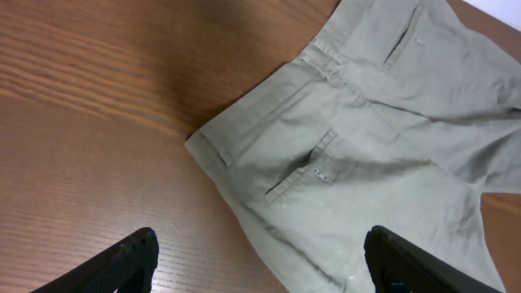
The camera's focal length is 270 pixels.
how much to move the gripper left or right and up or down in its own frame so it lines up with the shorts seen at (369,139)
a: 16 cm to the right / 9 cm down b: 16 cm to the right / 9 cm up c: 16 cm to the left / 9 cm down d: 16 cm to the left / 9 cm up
a
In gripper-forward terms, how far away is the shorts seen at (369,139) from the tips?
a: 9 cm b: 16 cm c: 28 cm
c
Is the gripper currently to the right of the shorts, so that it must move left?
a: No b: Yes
a
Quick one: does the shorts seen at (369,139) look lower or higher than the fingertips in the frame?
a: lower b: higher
b
